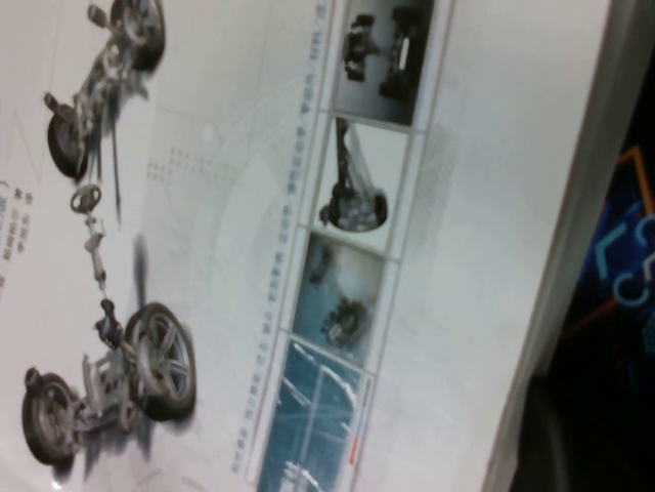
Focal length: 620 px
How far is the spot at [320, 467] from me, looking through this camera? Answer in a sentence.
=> The spot at [320, 467] sits about 15.3 centimetres away.
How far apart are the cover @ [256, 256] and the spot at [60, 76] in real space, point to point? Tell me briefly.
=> Approximately 8.2 centimetres.
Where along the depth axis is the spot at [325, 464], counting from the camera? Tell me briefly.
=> Around 15.3 centimetres.
